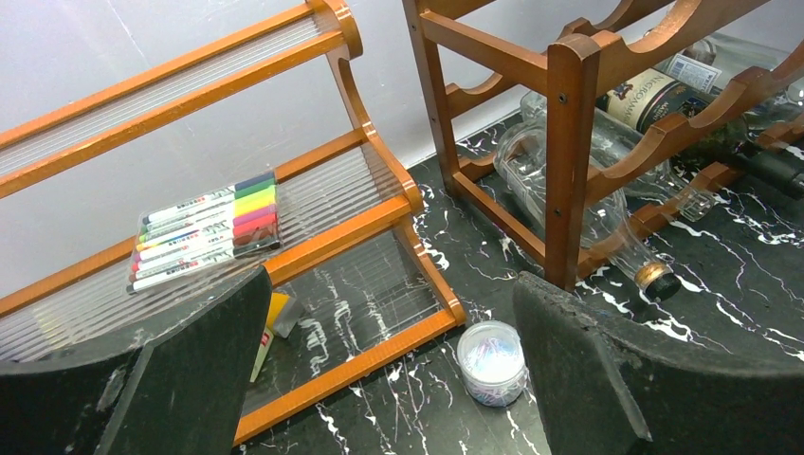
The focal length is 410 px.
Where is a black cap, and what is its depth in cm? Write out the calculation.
Location: (666, 284)
Edge pixels: (648, 297), (677, 278)
Span in pixels = √((677 − 648)² + (297 − 278)²) = 35 px
Actual span ≈ 2.8 cm
Depth = focal length × actual span / span in pixels = 410 × 2.8 / 35 = 32.8 cm
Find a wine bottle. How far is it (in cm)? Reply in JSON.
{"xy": [651, 95], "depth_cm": 48.8}
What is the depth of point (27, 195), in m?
0.473
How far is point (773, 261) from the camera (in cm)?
39.6
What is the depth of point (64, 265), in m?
0.531
